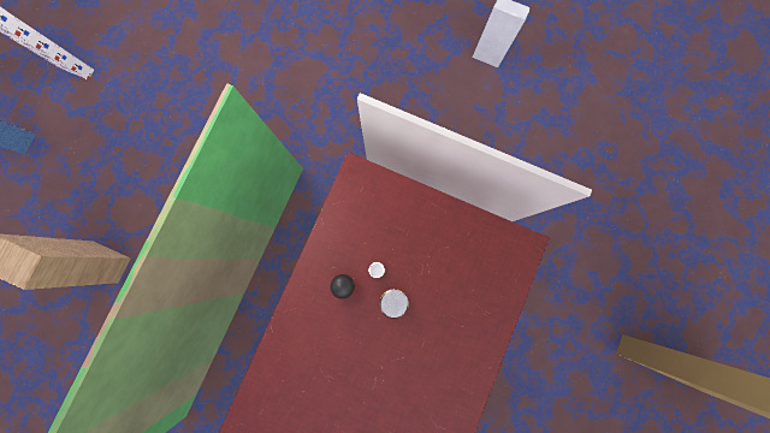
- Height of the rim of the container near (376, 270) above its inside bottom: 0.7 in
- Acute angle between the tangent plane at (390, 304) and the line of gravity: 90°
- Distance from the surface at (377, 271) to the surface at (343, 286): 4.9 in
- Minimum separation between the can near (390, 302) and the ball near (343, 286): 3.3 in
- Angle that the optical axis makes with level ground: 83°
